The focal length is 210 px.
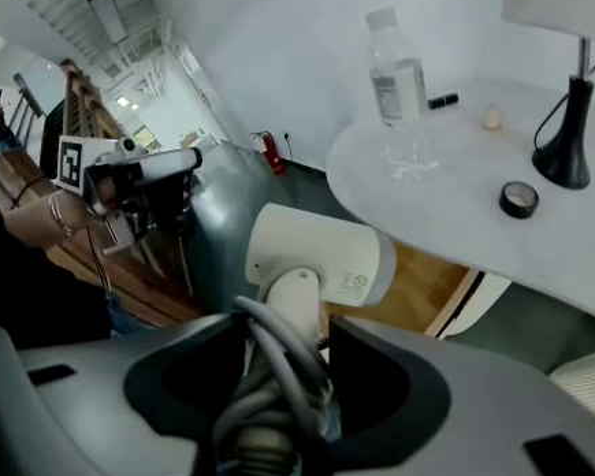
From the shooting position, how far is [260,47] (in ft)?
3.295

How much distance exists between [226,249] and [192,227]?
0.750 m

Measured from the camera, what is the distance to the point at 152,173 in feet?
0.626

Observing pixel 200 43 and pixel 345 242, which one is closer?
pixel 345 242

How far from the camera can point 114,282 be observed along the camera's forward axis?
628mm

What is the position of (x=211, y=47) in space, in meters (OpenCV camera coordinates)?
(-0.844, -1.842, 1.434)

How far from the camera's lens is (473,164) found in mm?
250

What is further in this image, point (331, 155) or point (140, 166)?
point (331, 155)

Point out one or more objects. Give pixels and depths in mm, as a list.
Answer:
- hair dryer (318,256): 132 mm

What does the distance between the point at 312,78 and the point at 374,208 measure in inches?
41.12

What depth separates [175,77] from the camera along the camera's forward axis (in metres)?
3.142

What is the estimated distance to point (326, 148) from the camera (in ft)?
4.490

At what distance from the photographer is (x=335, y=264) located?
0.437ft

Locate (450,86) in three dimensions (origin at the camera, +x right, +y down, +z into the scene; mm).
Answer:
(448, -423, 424)

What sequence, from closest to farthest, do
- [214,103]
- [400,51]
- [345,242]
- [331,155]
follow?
[345,242] → [400,51] → [331,155] → [214,103]

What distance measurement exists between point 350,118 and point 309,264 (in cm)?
108.8

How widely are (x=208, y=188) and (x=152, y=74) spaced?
10.510 feet

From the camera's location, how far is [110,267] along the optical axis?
596 millimetres
